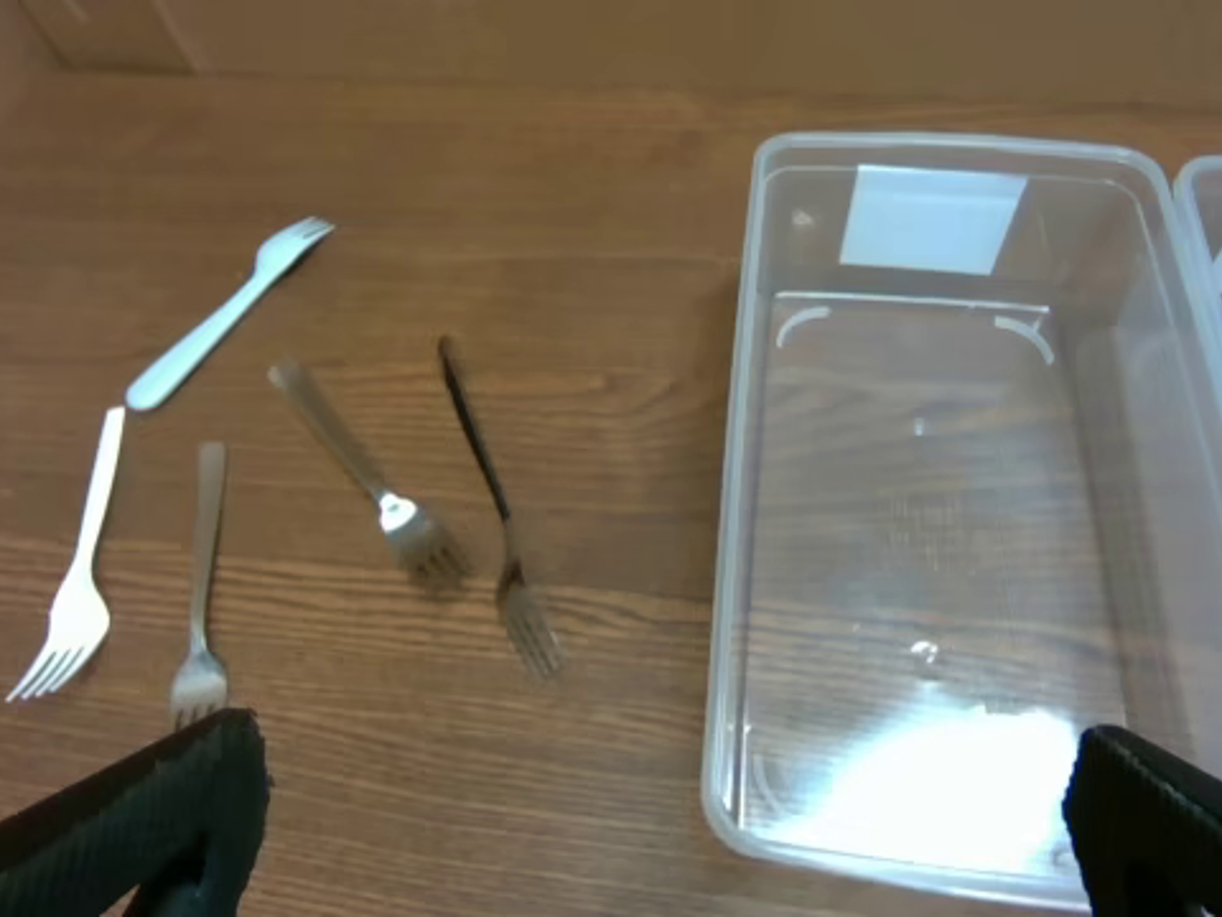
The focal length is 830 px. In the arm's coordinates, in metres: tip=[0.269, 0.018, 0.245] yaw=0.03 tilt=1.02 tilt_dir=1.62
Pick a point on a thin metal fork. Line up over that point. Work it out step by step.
Thin metal fork: at (525, 622)
Where the gripper would land: (684, 910)
Gap right in the picture ≈ -0.072 m
Gap up in the picture ≈ 0.114 m
Picture right, in the arm's axes = (cos(yaw), sin(yaw)) = (cos(0.03), sin(0.03)) = (1.000, 0.030)
Picture up, in the arm's axes = (-sin(yaw), cos(yaw)) = (-0.030, 1.000)
Move = gap right × picture right + gap up × picture up = -0.072 × (1.000, 0.030) + 0.114 × (-0.030, 1.000) = (-0.075, 0.112) m
New position = tip + move = (0.269, 0.018) + (-0.075, 0.112) = (0.194, 0.130) m
Length of the move = √((-0.075)² + 0.112²) = 0.135 m
Lined up to begin with (within 0.02 m)? 0.135 ≥ 0.02, so no
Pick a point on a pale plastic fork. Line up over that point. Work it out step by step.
Pale plastic fork: at (77, 615)
Where the gripper would land: (684, 910)
Gap right in the picture ≈ -0.281 m
Gap up in the picture ≈ 0.117 m
Picture right, in the arm's axes = (cos(yaw), sin(yaw)) = (cos(0.03), sin(0.03)) = (1.000, 0.030)
Picture up, in the arm's axes = (-sin(yaw), cos(yaw)) = (-0.030, 1.000)
Move = gap right × picture right + gap up × picture up = -0.281 × (1.000, 0.030) + 0.117 × (-0.030, 1.000) = (-0.285, 0.109) m
New position = tip + move = (0.269, 0.018) + (-0.285, 0.109) = (-0.016, 0.127) m
Length of the move = √((-0.285)² + 0.109²) = 0.305 m
Lined up to begin with (within 0.02 m)? 0.305 ≥ 0.02, so no
